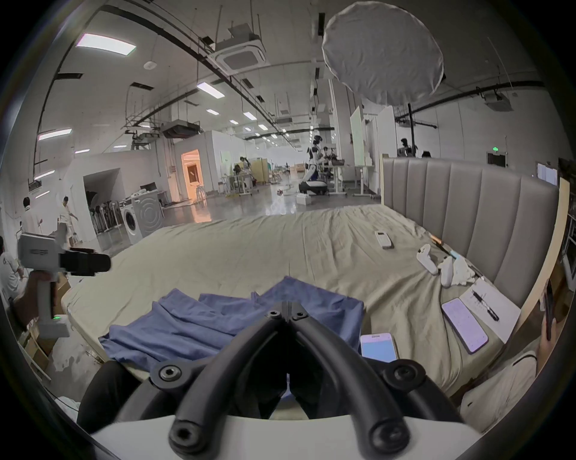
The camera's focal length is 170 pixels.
1. Am I right that the spot at (330, 210) is closer to the camera than the spot at (301, 108), or not?
yes
2. Which of these two is further from the camera: the spot at (311, 151), the spot at (161, 311)?
the spot at (311, 151)
3. Which lies at the greater depth: the spot at (430, 277) or the spot at (164, 207)?
the spot at (164, 207)
